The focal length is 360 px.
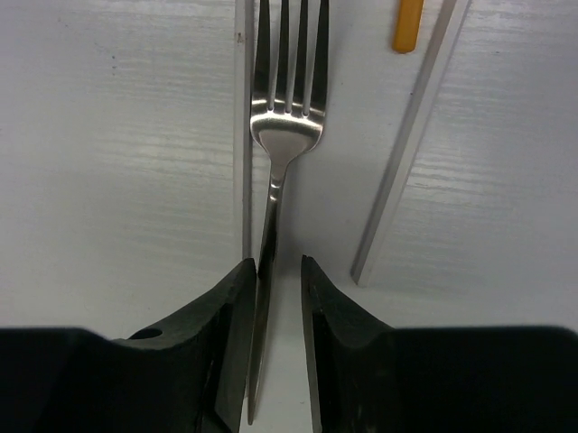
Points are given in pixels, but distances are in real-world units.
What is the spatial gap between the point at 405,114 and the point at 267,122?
0.162ft

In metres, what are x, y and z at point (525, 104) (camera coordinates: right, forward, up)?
(0.079, 0.119, 0.039)

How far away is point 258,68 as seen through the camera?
0.400ft

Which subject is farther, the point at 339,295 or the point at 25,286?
the point at 25,286

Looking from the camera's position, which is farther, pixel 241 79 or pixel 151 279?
pixel 151 279

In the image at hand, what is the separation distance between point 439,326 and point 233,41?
14.9 cm

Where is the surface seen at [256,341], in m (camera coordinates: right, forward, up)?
(-0.017, 0.181, -0.062)

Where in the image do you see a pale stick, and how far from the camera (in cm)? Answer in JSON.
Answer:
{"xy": [411, 153], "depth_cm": 13.1}

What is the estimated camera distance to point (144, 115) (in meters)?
0.137

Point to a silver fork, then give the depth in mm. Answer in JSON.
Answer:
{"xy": [286, 126], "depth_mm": 131}

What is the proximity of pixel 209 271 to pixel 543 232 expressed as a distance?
0.142 metres

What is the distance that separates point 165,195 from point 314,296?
3.40 inches

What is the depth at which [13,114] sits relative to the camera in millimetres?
144

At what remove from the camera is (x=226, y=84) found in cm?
12.8

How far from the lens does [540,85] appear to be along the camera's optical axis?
11.6 centimetres

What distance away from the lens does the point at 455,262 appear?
14.9cm

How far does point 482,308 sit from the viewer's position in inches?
6.23

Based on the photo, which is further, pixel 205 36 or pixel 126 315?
pixel 126 315

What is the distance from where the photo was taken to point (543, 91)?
11.6 cm
